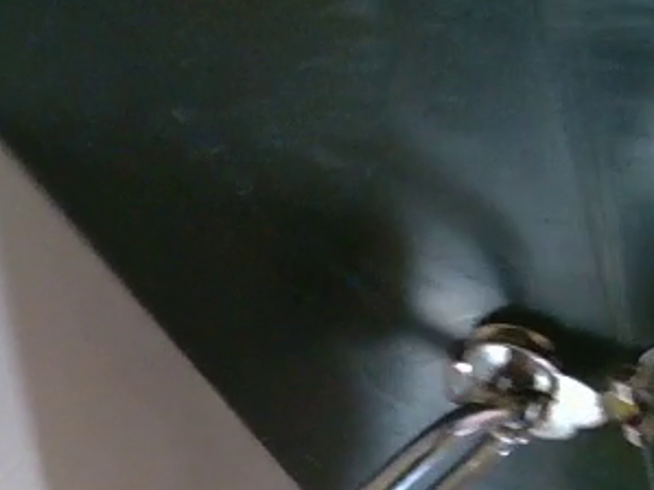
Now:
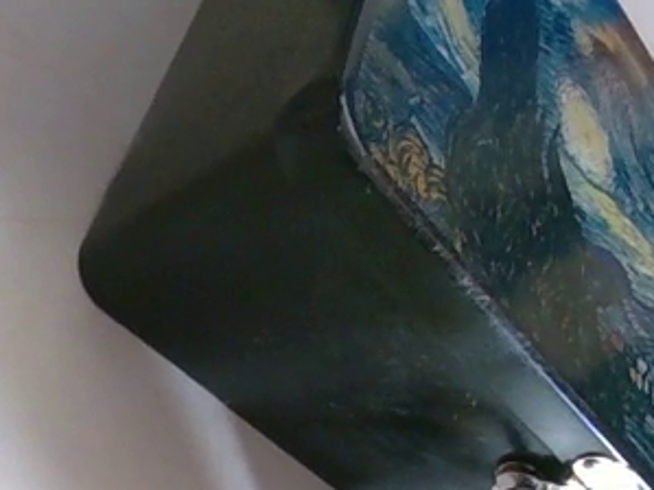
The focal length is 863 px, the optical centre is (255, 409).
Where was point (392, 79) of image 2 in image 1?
out of view
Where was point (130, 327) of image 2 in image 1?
out of view
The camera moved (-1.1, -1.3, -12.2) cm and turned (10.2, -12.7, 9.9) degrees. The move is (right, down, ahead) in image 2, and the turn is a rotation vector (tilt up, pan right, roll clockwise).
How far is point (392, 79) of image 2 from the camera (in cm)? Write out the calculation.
Same point in image 1: out of view, so can't triangulate
Depth by eye ≈ 17.0 cm
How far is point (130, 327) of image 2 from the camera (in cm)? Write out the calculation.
Same point in image 1: out of view, so can't triangulate
Depth by eye ≈ 21.7 cm
